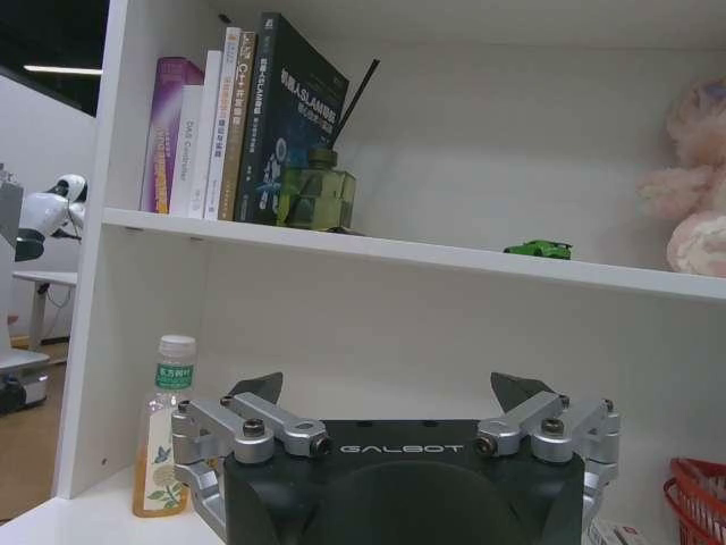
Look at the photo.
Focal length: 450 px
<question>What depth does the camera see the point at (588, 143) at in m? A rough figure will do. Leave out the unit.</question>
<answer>0.63</answer>
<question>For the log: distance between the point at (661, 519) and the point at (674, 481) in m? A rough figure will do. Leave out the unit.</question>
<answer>0.09</answer>
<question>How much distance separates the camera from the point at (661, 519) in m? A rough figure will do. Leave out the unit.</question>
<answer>0.61</answer>
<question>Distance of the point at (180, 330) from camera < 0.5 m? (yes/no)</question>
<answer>No</answer>
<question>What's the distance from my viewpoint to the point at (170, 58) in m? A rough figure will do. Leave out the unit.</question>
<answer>0.56</answer>
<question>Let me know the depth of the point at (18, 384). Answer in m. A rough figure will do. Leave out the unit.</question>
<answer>2.45</answer>
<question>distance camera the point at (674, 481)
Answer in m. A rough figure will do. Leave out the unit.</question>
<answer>0.56</answer>
